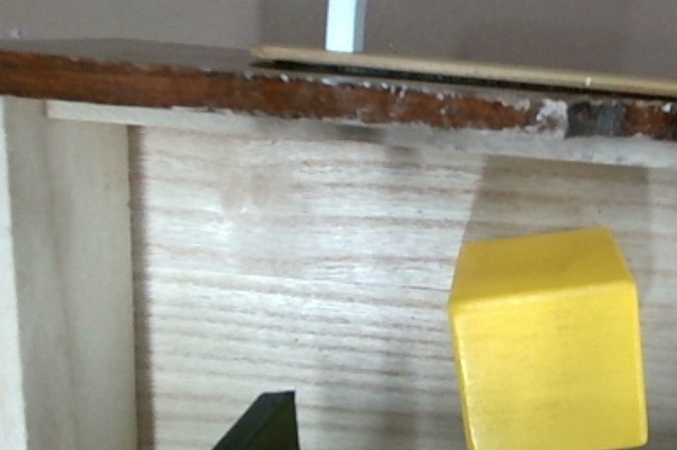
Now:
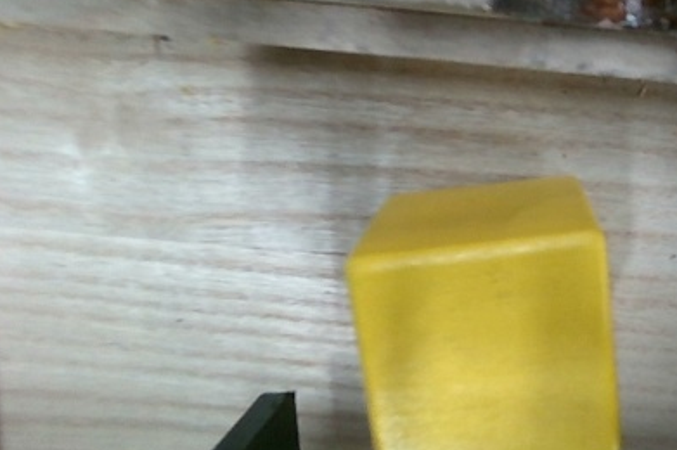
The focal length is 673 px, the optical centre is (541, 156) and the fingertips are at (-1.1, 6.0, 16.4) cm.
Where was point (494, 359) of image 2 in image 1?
[554, 374]
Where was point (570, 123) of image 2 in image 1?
[604, 186]
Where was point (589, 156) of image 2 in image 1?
[619, 211]
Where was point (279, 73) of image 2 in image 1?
[379, 150]
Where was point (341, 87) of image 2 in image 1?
[427, 160]
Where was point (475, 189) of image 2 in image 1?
[531, 239]
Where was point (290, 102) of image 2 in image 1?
[386, 171]
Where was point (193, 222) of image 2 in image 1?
[308, 263]
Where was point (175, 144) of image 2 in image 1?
[297, 204]
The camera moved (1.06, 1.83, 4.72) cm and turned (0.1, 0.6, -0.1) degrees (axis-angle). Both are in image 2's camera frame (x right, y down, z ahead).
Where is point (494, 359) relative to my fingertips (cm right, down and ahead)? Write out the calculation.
Match in image 1: (554, 374)
Lens distortion: small
Without the rotation = (554, 374) rotated by (-0.1, -0.6, 0.1) degrees = (547, 375)
Parallax in x = 547 − 494 = 53 px
Pixels from centre = 547 − 541 = 6 px
Depth = (focal length × move right − pixels from centre × move ahead) / parallax = (673 × 1.06 − 6 × 4.72) / 53 = (713.38 − 28.32) / 53 = 685.06 / 53 = 12.9 cm
Right of the camera = (x − centre x) × depth / focal length = (494 − 541) × 12.9 / 673 = -0.9 cm
Down from the camera = (y − centre y) × depth / focal length = (359 − 156) × 12.9 / 673 = 3.9 cm
Offset = (right, down, depth) − fingertips = (-0.9, 3.9, 12.9) − (-1.1, 6.0, 16.4) = (0.2, -2.1, -3.5) cm
Would the fingertips close on that exact spot? no
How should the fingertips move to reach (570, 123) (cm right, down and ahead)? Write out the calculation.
Match in image 1: (604, 186)
Lens distortion: small
Without the rotation = (604, 186) rotated by (-0.1, -0.6, 0.1) degrees = (597, 187)
Parallax in y = 187 − 123 = 64 px
Pixels from centre = 187 − 156 = 31 px
Depth = (focal length × move down − pixels from centre × move ahead) / parallax = (673 × 1.83 − 31 × 4.72) / 64 = (1231.59 − 146.32) / 64 = 1085.27 / 64 = 17.0 cm
Right of the camera = (x − centre x) × depth / focal length = (570 − 541) × 17.0 / 673 = 0.7 cm
Down from the camera = (y − centre y) × depth / focal length = (123 − 156) × 17.0 / 673 = -0.8 cm
Offset = (right, down, depth) − fingertips = (0.7, -0.8, 17.0) − (-1.1, 6.0, 16.4) = (1.8, -6.8, 0.6) cm
Would the fingertips close on that exact spot? no
